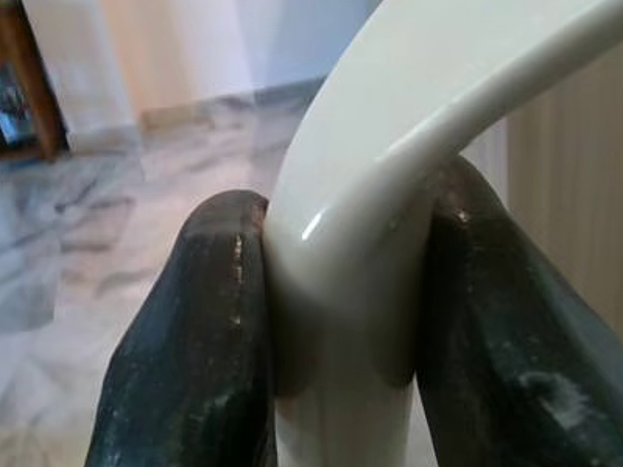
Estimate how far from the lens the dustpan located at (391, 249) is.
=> 6.8 cm.
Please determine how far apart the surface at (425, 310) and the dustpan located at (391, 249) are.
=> 1.2 cm.
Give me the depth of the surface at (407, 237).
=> 6.9 cm.
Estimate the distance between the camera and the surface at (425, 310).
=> 7.6 cm.
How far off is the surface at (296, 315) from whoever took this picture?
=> 7.4 cm.
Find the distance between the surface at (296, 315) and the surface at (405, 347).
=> 1.5 cm.
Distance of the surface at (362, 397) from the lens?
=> 8.3 cm.
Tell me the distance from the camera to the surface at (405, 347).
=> 7.9 cm.
